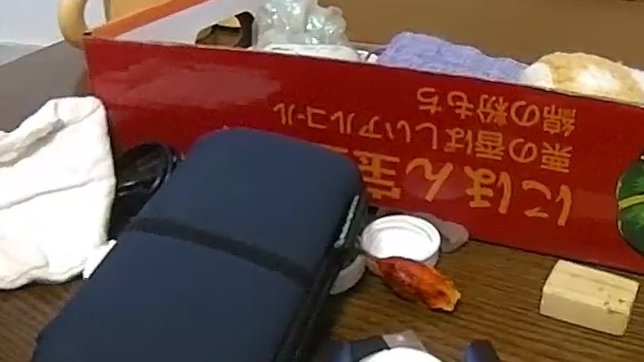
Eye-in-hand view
1. Which side, right or left, should the arm veer to deliberately nudge the orange wrapper?
Options: right | left
right
2. If a tool sweeps the white cap at (401, 240) rightward in the camera image, does the white cap at (401, 240) get closer to the tan block at (587, 297)?
Options: yes | no
yes
3. To guide a person at the camera from the tan block at (587, 297) to the white cap at (401, 240), do I say go left or right?
Options: left | right
left
